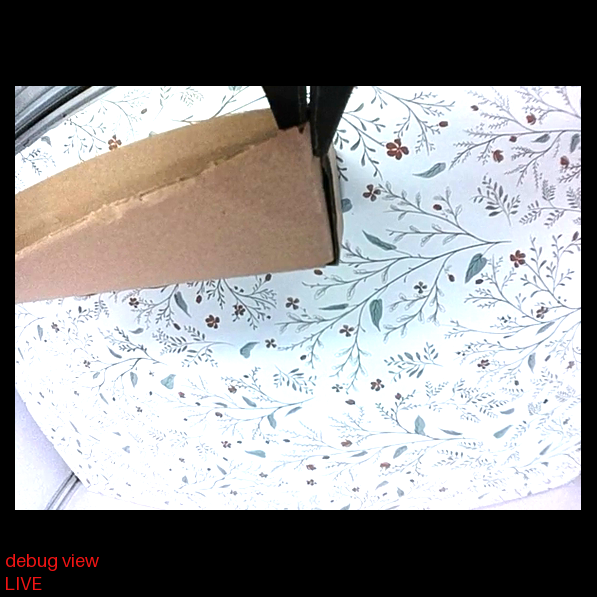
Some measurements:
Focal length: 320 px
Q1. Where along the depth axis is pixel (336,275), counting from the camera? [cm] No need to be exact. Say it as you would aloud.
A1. Thirty-one centimetres.

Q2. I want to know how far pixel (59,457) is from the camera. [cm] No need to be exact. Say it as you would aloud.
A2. Sixty-one centimetres.

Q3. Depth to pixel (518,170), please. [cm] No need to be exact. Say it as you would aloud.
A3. Twenty-four centimetres.

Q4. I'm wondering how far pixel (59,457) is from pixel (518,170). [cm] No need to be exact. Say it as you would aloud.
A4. One hundred five centimetres.

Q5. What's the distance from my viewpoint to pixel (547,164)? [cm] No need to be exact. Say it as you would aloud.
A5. Twenty-three centimetres.

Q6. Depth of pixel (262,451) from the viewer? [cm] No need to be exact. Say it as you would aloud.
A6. Forty-two centimetres.

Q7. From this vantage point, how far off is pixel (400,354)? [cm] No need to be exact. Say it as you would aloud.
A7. Thirty-three centimetres.

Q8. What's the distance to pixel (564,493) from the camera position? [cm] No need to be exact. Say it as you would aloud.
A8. Thirty-eight centimetres.

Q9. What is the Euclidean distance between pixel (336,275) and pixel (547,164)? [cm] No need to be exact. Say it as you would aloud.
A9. Twenty-five centimetres.

